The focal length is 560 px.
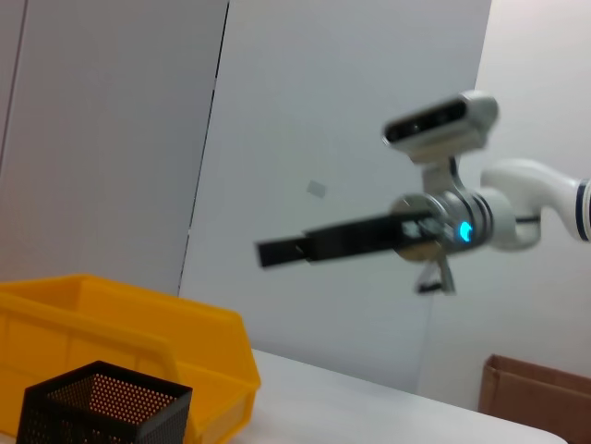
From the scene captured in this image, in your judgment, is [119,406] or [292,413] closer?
[119,406]

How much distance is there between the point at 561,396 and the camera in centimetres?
231.9

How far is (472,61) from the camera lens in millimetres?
837

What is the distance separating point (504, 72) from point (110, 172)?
2192 millimetres

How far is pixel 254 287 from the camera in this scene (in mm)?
903

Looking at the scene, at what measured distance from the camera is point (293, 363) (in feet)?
2.742

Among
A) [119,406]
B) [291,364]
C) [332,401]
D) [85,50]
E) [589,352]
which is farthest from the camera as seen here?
[589,352]

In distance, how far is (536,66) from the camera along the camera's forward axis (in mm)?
2433

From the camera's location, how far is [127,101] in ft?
2.333

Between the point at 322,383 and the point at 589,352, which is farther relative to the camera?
the point at 589,352

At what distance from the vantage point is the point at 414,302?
0.840m

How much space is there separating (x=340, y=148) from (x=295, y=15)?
0.228 metres

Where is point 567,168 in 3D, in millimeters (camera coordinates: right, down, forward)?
(1178, -237, 2408)

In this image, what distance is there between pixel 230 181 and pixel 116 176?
0.796 feet

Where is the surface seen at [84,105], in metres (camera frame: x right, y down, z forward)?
(-0.229, -0.133, 0.635)

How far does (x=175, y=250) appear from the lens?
893 mm

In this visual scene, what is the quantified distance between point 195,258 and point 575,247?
6.860ft

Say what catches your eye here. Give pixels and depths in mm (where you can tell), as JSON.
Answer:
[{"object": "cardboard box", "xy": [536, 393], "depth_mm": 2342}, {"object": "pen holder", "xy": [102, 407]}, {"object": "trash can", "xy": [139, 334], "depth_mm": 425}]
